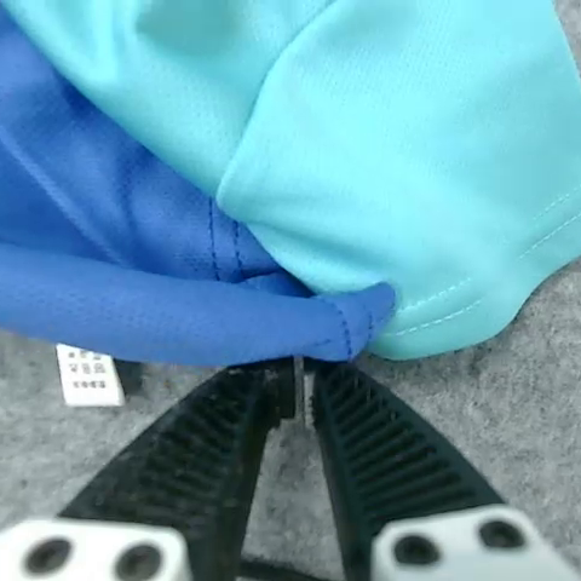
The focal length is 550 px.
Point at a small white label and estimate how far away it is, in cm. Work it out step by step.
Location: (88, 372)
Edge pixels: (59, 375), (118, 375)
Apparent size = 118 - 59 = 59 px
Actual size ~ 1.3 cm
Depth = focal length * actual size / apparent size = 550 * 1.3 / 59 = 12.1 cm
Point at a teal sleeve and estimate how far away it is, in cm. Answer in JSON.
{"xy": [435, 193], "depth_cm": 13.0}
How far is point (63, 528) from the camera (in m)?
0.07
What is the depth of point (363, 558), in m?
0.08
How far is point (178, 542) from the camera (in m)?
0.07
